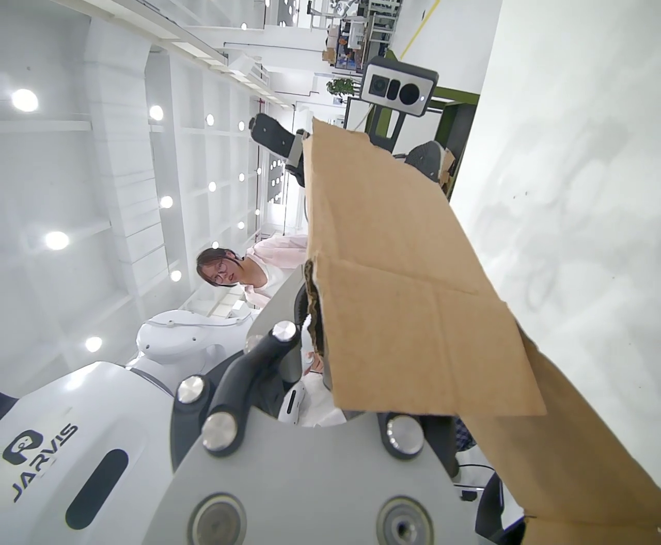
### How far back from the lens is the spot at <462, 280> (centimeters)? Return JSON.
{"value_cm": 9}

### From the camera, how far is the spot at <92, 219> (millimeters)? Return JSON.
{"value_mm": 3489}

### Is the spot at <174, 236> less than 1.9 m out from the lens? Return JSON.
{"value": false}

